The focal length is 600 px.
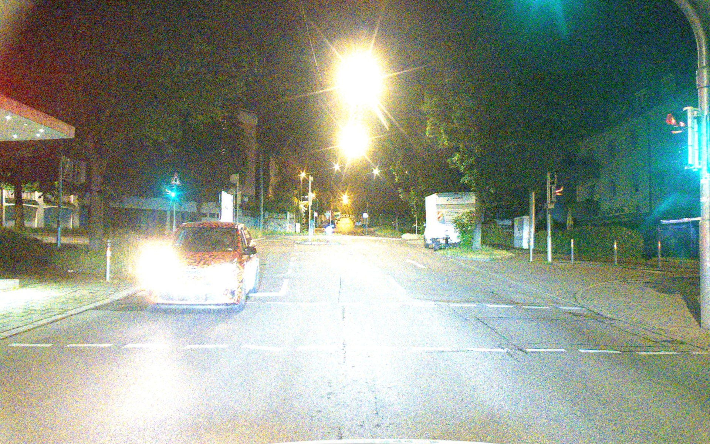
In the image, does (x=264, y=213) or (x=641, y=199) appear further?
(x=264, y=213)

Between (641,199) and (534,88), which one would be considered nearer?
(534,88)

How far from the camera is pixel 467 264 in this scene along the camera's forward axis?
75.5 ft

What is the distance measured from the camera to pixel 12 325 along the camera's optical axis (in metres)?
8.34

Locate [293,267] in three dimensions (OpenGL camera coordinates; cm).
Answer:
(-226, -155, -1989)

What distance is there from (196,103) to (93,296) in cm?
1289

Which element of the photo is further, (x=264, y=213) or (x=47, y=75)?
(x=264, y=213)

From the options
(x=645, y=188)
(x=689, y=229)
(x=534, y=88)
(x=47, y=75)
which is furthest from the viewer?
(x=645, y=188)

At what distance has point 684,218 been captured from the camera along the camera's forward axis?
33404mm

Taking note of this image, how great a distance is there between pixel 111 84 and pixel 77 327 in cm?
1122

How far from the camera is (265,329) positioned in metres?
8.49

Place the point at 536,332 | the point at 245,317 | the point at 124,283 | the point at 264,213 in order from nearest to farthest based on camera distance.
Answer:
the point at 536,332 < the point at 245,317 < the point at 124,283 < the point at 264,213

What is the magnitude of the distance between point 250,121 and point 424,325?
66.3m

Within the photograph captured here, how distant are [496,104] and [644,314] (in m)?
16.2

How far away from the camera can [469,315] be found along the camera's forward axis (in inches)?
396

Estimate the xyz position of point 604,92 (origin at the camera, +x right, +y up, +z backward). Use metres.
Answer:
(10.72, 5.29, -26.29)

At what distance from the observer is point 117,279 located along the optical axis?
14092 millimetres

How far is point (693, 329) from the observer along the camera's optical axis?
8694mm

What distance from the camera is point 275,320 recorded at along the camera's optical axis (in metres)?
9.32

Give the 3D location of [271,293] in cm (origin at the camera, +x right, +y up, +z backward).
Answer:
(-190, -153, -1269)

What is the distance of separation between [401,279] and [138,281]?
6.74 m

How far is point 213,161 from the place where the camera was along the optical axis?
4853 cm

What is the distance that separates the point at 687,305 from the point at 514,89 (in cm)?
1512
